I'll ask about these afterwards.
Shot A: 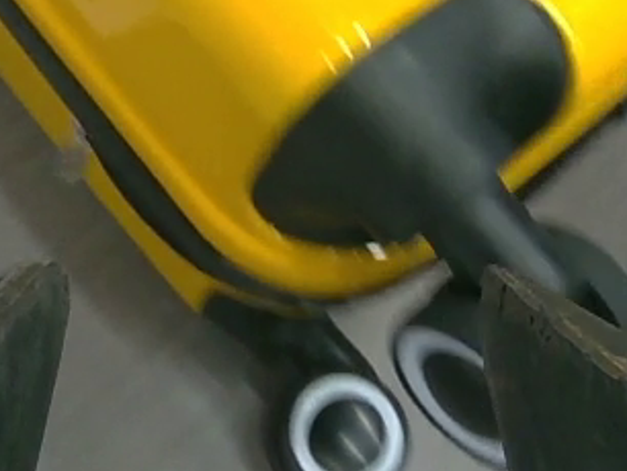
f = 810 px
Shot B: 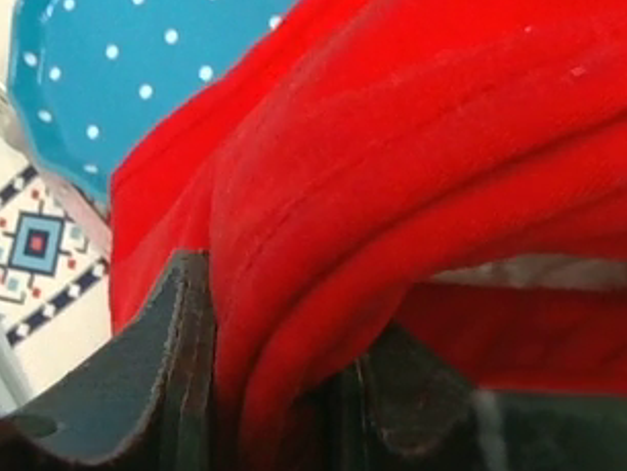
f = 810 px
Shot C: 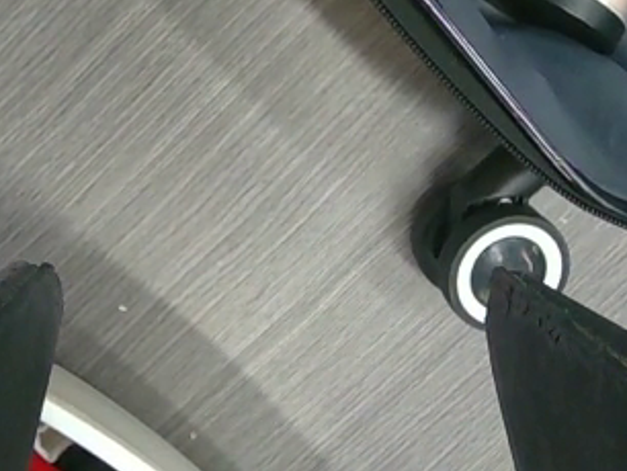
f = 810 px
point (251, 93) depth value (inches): 14
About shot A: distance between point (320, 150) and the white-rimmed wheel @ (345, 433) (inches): 6
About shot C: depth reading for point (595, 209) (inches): 10
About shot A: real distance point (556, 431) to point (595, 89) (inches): 6
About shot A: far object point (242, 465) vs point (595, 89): point (242, 465)
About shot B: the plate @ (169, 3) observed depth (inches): 17
